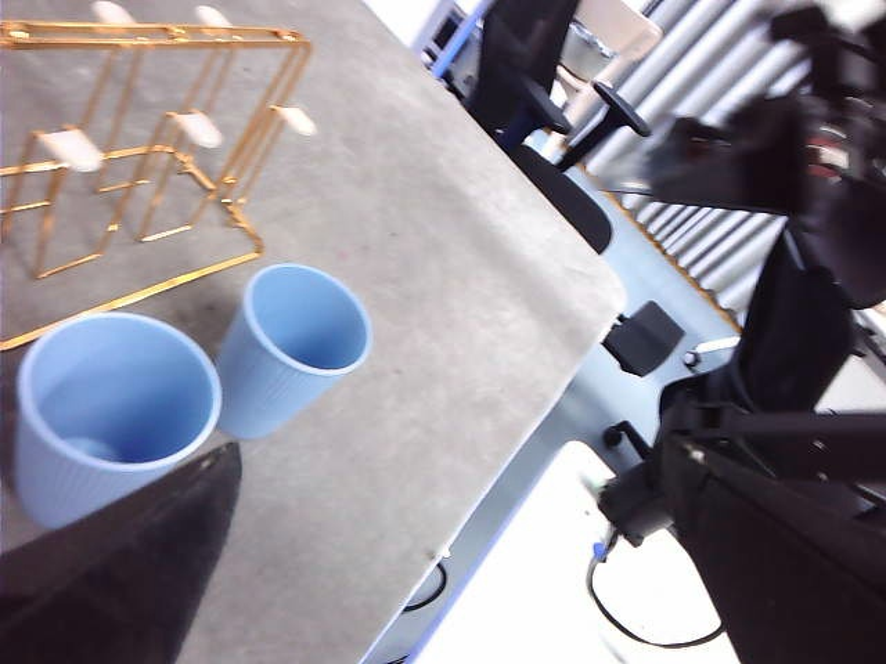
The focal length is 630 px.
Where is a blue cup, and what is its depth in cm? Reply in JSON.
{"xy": [299, 332], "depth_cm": 43.1}
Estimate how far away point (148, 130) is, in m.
0.554
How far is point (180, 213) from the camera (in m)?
0.521
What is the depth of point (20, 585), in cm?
7.7
